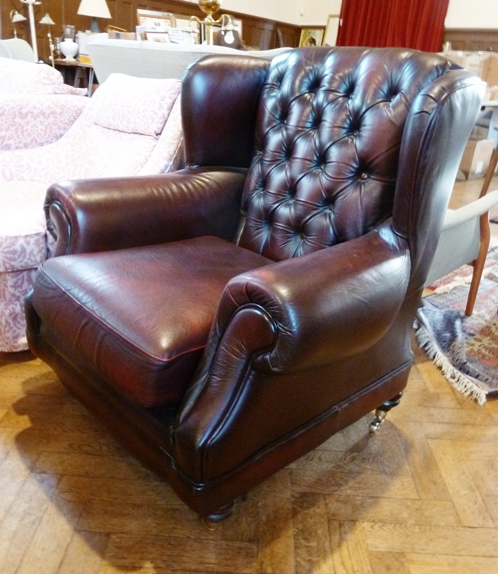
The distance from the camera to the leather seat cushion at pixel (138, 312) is 1.6 m.
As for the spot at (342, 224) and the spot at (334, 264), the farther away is the spot at (342, 224).
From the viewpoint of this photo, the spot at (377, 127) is 1.8 m away.
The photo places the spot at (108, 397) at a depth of 1.8 m.
